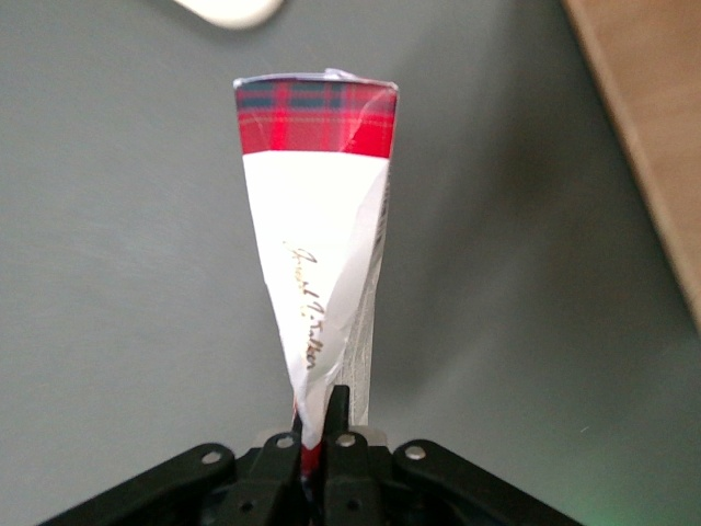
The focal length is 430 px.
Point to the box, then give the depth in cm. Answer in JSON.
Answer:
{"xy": [318, 240], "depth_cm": 11.7}

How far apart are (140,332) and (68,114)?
0.144 metres

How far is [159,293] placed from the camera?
0.285 meters

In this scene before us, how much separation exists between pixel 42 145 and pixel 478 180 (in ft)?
0.908

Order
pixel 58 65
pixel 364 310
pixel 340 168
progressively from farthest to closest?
1. pixel 58 65
2. pixel 364 310
3. pixel 340 168

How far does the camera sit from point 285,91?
0.372 ft

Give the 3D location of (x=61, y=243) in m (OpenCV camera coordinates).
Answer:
(-0.188, -0.016, 0.271)

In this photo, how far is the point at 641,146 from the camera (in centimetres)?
27.4

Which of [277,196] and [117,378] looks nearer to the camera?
[277,196]

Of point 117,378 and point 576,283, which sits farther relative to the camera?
point 576,283

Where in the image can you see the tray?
(225, 10)

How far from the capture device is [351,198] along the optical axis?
0.116 metres

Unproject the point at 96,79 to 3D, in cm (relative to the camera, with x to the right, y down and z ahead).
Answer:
(-15.3, -11.3, 25.2)

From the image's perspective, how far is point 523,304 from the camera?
31.6 cm

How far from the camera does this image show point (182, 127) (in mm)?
263

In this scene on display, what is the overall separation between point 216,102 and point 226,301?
0.424ft

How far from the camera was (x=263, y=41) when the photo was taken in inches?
10.10

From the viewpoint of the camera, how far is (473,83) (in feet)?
0.903

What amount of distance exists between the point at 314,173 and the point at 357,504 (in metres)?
0.080
